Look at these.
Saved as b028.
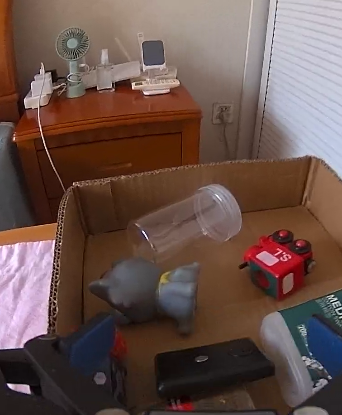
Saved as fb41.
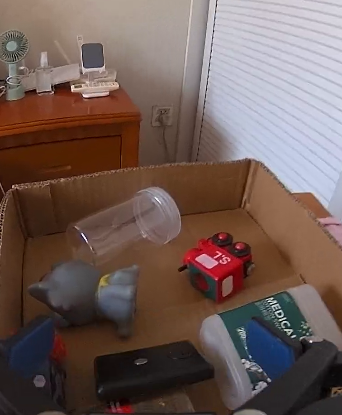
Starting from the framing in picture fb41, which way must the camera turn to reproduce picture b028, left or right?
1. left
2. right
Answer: 1.
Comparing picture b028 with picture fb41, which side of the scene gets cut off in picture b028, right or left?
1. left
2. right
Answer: 2.
